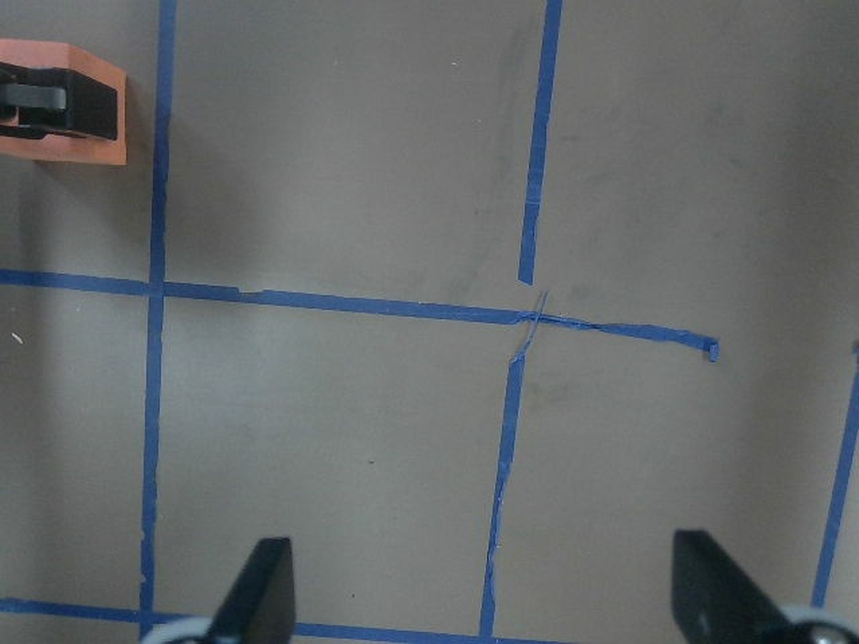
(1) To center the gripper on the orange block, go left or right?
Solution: Left
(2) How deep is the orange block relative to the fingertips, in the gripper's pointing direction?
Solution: 19.4 centimeters
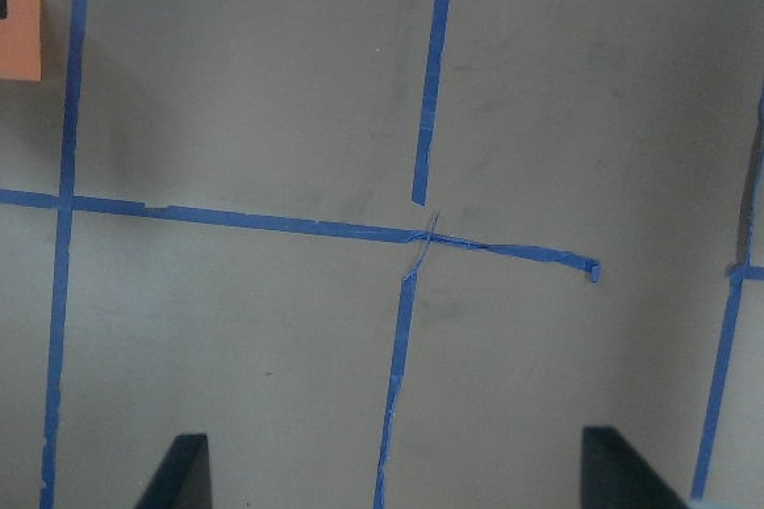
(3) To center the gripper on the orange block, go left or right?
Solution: Left
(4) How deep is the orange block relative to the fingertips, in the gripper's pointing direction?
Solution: 21.9 centimeters
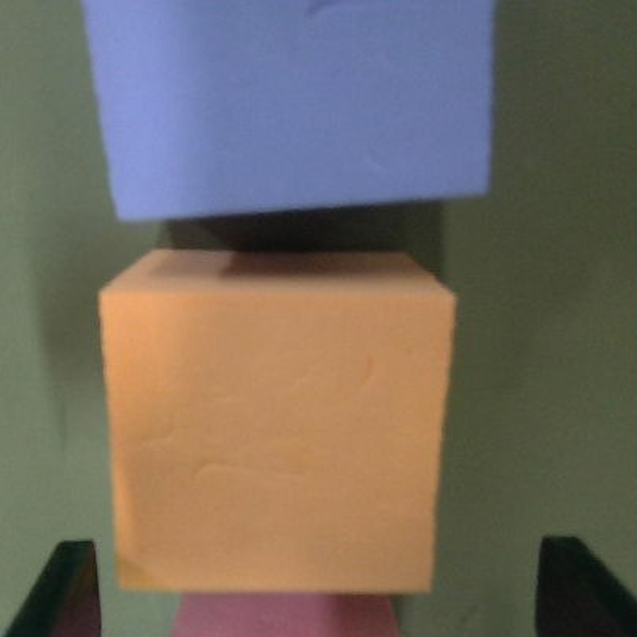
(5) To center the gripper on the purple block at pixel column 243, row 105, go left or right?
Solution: Left
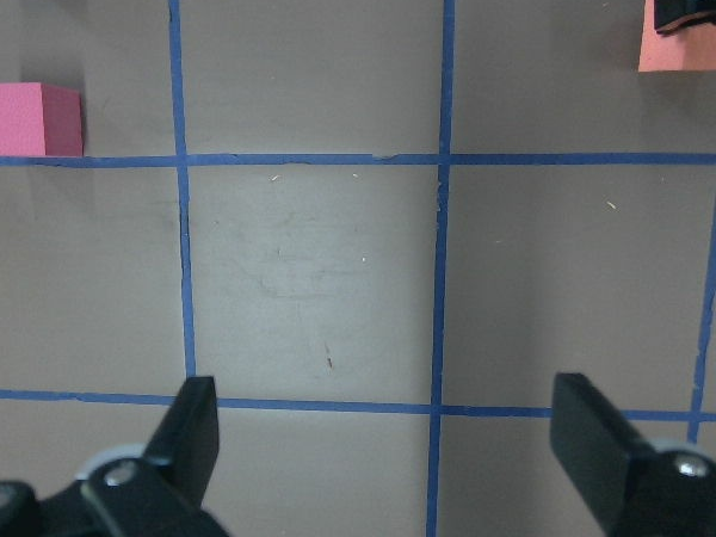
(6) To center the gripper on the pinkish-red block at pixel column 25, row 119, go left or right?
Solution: Left
